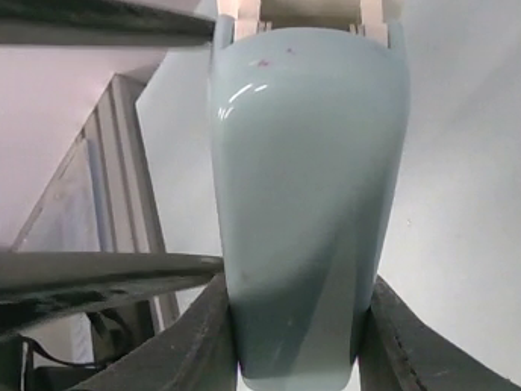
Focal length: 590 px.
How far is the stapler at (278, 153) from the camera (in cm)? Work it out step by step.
Actual size: about 2.7 cm
Endpoints: (211, 153), (400, 153)
Size in pixels = 400 - 211 = 189 px
Depth = focal length * actual size / size in pixels = 590 * 2.7 / 189 = 8.4 cm
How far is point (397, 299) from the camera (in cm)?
12.1
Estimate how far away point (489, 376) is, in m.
0.083
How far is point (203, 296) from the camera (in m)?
0.123
